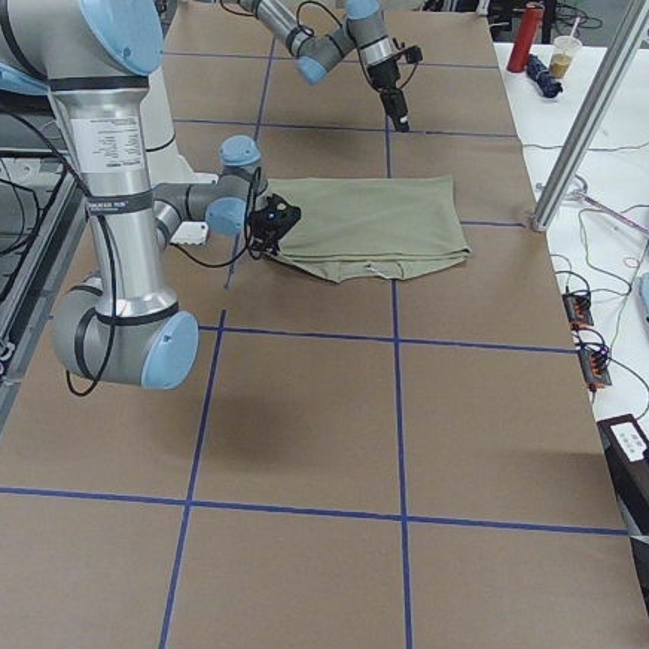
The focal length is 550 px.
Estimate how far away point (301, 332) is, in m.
1.252
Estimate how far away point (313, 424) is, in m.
1.113
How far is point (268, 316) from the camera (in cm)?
127.1
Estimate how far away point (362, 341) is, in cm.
123.3
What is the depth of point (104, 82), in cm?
62.1
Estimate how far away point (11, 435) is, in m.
1.100
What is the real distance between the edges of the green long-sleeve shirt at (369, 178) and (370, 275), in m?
0.335
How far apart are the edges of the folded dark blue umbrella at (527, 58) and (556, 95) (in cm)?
21.2
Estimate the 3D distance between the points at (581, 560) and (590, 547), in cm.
3.2
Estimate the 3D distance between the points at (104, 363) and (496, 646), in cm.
75.8
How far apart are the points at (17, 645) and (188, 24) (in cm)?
207.2
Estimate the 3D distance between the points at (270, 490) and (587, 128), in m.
1.016
